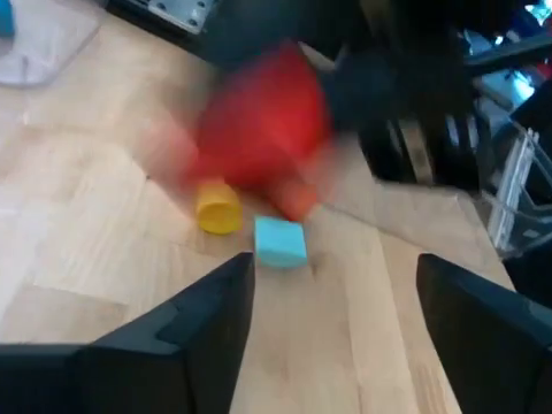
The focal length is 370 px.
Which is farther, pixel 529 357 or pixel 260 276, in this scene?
pixel 260 276

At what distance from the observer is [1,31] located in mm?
276

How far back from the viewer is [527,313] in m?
0.066

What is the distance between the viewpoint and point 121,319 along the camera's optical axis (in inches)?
7.44

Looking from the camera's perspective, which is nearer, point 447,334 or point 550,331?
point 550,331

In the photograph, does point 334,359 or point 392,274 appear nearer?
point 334,359

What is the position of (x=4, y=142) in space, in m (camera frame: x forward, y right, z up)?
(0.224, -0.156, 0.037)

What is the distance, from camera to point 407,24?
4.92 inches

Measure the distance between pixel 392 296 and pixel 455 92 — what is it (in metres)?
0.197

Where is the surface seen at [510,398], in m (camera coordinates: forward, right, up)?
(0.064, 0.042, -0.035)

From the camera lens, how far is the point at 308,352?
0.223 metres

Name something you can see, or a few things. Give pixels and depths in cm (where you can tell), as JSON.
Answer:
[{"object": "yellow cylinder", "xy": [216, 212], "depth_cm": 23.7}, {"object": "red block", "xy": [263, 125]}, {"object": "light-blue cube", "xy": [278, 243], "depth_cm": 24.6}]

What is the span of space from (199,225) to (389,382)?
15.9cm

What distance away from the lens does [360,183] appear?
376mm

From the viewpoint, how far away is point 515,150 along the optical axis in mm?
449

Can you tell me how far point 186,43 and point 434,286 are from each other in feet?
1.195

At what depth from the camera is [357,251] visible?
305mm

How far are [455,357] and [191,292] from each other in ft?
0.203
